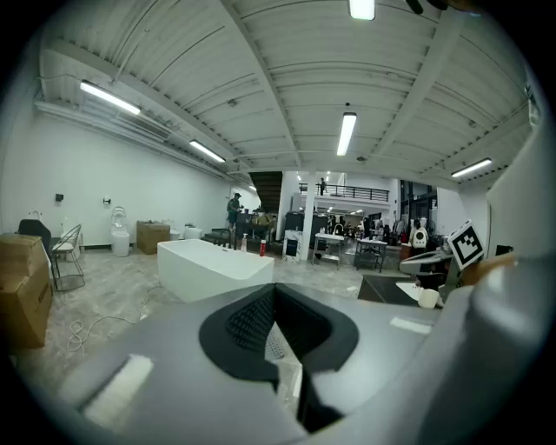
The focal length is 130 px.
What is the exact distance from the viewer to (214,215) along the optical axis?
16.572ft

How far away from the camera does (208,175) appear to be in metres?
4.510

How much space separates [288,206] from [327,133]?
9.636ft

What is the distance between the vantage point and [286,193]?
4.508m

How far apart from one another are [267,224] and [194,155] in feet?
10.891

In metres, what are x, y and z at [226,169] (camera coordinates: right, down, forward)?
(-1.825, -1.964, 4.685)

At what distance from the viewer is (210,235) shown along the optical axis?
4586 millimetres

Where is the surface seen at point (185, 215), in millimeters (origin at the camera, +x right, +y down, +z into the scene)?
(-2856, -163, 3776)

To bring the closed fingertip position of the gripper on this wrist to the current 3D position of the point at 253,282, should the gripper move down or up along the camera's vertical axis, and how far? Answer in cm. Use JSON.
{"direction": "down", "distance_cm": 51.1}

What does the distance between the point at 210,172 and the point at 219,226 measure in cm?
224.4

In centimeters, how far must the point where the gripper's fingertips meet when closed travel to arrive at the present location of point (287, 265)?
312.3

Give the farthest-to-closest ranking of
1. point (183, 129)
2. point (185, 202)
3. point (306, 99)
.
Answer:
point (185, 202), point (183, 129), point (306, 99)

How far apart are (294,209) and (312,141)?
9.748 feet

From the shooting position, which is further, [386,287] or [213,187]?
[213,187]

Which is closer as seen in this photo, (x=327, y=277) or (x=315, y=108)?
(x=315, y=108)

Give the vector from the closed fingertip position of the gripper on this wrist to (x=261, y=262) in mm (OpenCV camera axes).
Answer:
(-142, 423, 1303)

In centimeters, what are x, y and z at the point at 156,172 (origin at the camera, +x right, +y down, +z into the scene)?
(-310.7, -126.7, 268.0)

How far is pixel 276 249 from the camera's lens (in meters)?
3.960

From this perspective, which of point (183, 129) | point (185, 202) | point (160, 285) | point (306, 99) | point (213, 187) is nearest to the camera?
point (160, 285)

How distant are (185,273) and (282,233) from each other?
337.6cm

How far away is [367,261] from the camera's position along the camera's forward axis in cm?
322.2

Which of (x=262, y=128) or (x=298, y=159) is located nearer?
(x=262, y=128)

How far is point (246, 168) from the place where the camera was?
179.12 inches

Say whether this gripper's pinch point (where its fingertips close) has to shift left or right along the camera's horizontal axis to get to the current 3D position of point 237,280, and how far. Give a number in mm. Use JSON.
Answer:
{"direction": "left", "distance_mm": 295}

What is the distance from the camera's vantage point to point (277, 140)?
2.808 metres

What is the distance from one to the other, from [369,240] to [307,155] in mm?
2976

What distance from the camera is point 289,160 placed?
3.819m
